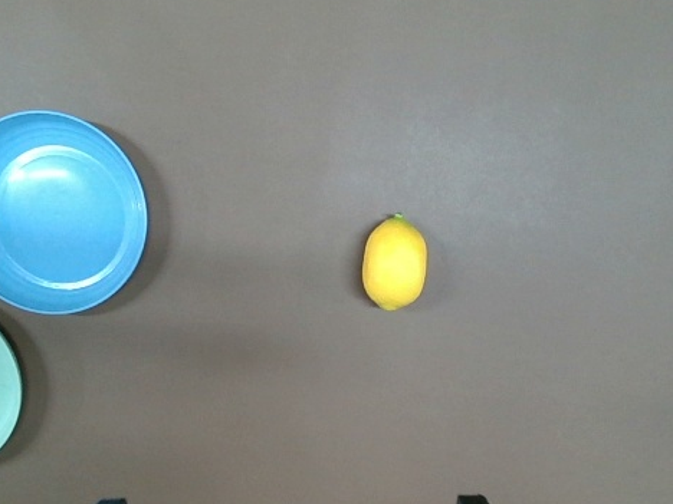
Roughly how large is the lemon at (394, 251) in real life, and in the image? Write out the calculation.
Actual size: about 8.8 cm
Edge pixels: (394, 216), (394, 309)
Size in pixels = 309 - 216 = 93 px
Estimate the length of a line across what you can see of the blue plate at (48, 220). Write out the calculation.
Actual size: about 19.8 cm
Edge pixels: (47, 111), (47, 313)
Size in pixels = 313 - 111 = 202 px
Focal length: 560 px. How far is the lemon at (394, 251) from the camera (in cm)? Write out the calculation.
Depth = focal length * actual size / size in pixels = 560 * 8.8 / 93 = 53.0 cm
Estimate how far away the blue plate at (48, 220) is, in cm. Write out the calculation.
Depth = focal length * actual size / size in pixels = 560 * 19.8 / 202 = 54.9 cm
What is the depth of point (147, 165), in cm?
55.8
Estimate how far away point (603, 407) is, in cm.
59.0
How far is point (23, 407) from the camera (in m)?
0.60
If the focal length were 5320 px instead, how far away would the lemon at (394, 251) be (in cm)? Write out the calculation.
Depth = focal length * actual size / size in pixels = 5320 * 8.8 / 93 = 503.4 cm
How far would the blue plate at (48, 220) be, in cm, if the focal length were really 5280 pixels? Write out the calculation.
Depth = focal length * actual size / size in pixels = 5280 * 19.8 / 202 = 517.5 cm
